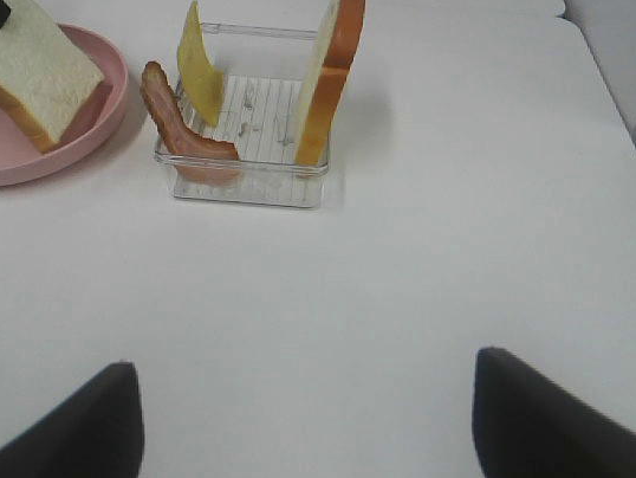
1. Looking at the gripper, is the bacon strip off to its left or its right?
Left.
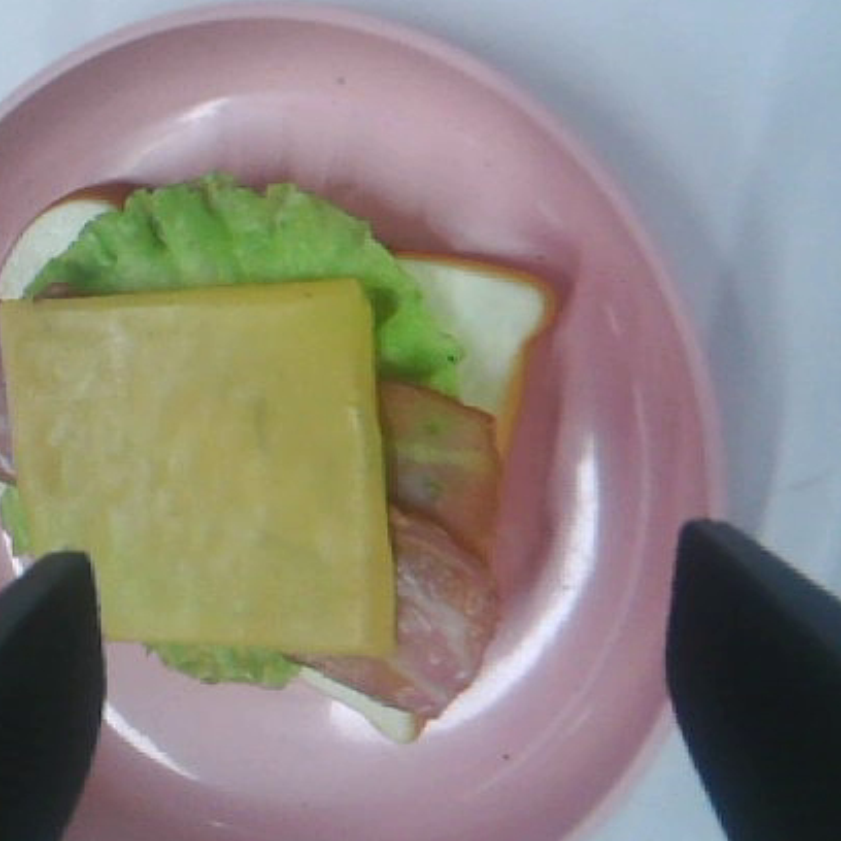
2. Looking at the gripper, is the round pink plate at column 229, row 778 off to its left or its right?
Left.
